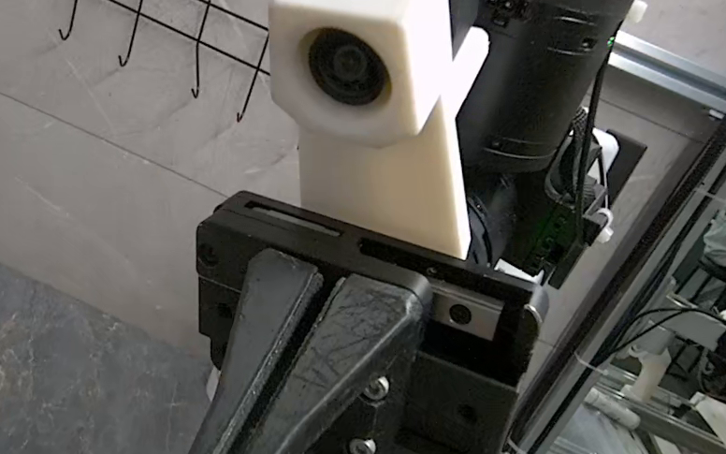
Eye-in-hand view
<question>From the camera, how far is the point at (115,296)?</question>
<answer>Approx. 80.8 centimeters.</answer>
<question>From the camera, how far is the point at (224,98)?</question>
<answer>Approx. 73.8 centimeters.</answer>
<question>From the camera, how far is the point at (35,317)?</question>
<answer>Approx. 67.3 centimeters.</answer>
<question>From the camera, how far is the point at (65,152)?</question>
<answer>Approx. 75.7 centimeters.</answer>
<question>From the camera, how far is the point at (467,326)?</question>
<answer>Approx. 18.1 centimeters.</answer>
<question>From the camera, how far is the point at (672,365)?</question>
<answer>Approx. 123.5 centimeters.</answer>
